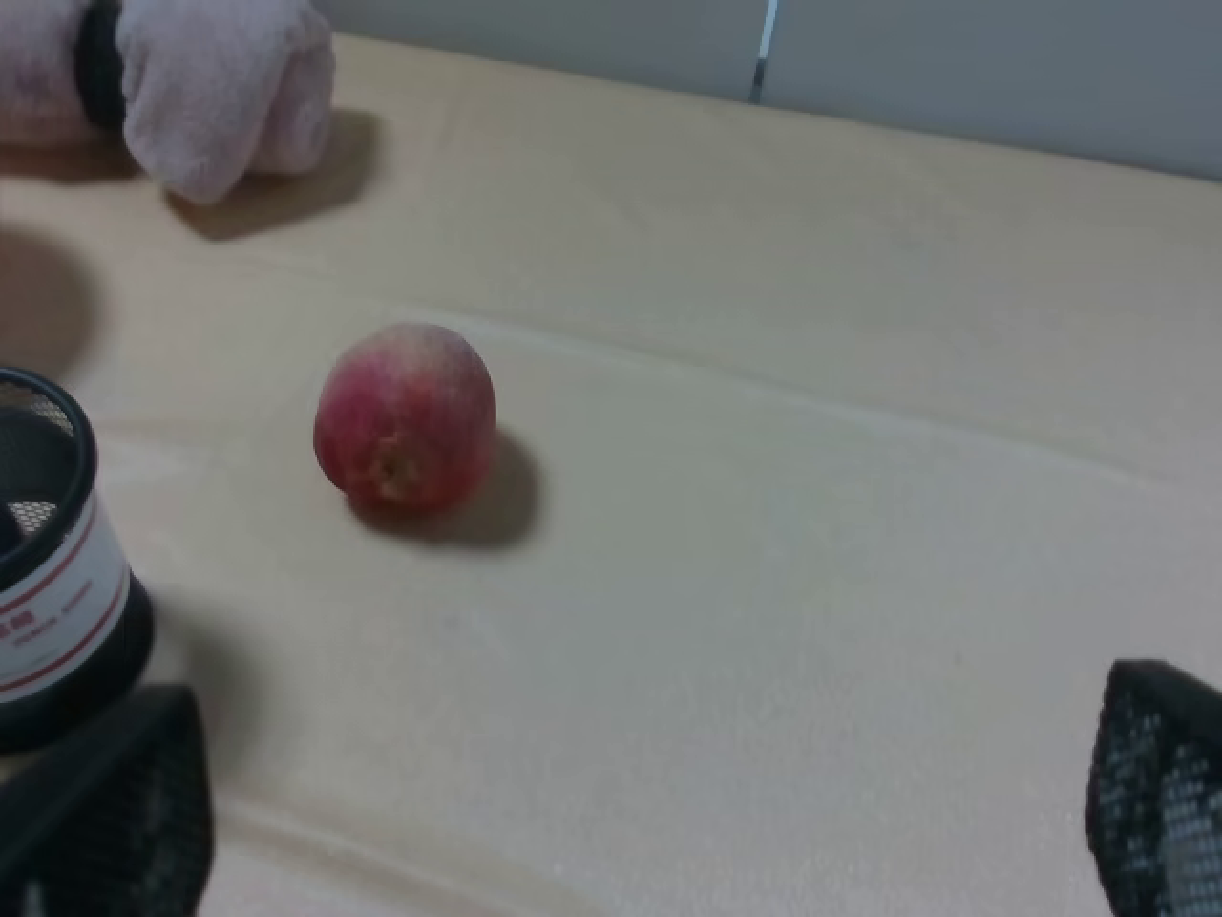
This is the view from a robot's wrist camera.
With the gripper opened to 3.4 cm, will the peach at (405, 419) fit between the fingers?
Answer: No.
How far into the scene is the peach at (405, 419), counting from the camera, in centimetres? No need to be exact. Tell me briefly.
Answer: The camera sees the peach at (405, 419) at a depth of 42 cm.
